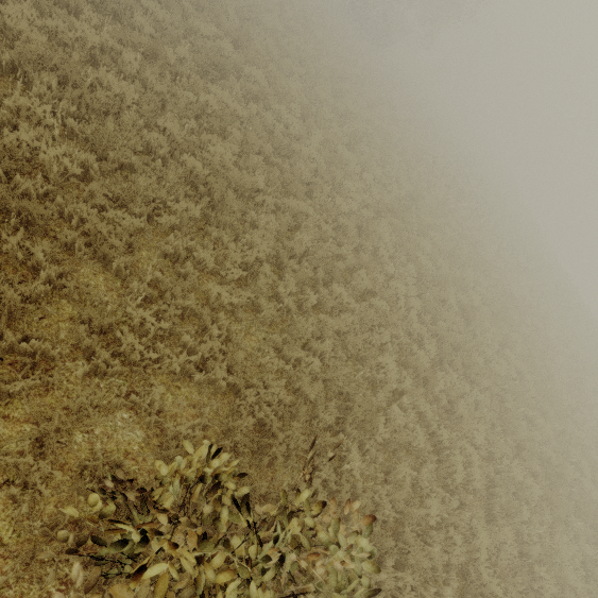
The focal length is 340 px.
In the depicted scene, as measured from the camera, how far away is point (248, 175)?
8.17m

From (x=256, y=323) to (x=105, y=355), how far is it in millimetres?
2627

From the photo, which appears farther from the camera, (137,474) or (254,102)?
(254,102)

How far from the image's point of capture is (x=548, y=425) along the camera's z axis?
1071 cm

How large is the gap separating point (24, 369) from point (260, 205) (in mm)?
6170

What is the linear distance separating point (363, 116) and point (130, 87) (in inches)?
551

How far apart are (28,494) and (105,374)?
4.58ft

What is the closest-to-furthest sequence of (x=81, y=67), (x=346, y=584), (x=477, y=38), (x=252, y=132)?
(x=346, y=584)
(x=81, y=67)
(x=252, y=132)
(x=477, y=38)

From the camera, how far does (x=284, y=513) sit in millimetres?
2243

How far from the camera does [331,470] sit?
5362 mm

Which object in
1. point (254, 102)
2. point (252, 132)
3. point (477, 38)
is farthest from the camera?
point (477, 38)

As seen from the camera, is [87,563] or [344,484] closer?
[87,563]

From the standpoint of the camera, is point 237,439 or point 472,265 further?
point 472,265

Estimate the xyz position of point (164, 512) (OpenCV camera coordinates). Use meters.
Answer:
(-0.97, 1.54, 2.43)

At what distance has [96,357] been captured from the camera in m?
4.40

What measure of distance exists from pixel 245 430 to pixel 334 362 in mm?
2840

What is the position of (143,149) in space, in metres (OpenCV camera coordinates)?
(-3.14, -3.03, 7.12)

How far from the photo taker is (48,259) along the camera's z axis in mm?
4825

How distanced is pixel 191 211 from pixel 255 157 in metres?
2.91

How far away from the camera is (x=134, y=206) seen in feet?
19.1
